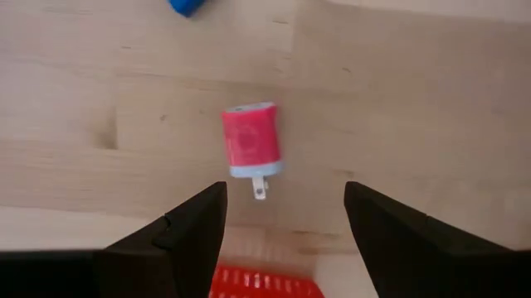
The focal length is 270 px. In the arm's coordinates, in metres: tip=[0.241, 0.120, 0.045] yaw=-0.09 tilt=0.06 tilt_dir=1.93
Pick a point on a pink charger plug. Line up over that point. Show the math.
Pink charger plug: at (250, 141)
Where the gripper would land: (284, 147)
Error right in the image: about -0.018 m
Error up in the image: about 0.012 m
Image right, in the arm's axes = (cos(yaw), sin(yaw)) = (cos(-0.09), sin(-0.09)) = (0.996, -0.090)
Image up, in the arm's axes = (-sin(yaw), cos(yaw)) = (0.090, 0.996)
Move = error right * image right + error up * image up = -0.018 * (0.996, -0.090) + 0.012 * (0.090, 0.996) = (-0.017, 0.014) m
Goal = tip + move = (0.241, 0.120) + (-0.017, 0.014) = (0.224, 0.134) m
Distance to move = sqrt((-0.017)^2 + 0.014^2) = 0.022 m
Already lined up (within 0.02 m)? 0.022 >= 0.02, so no
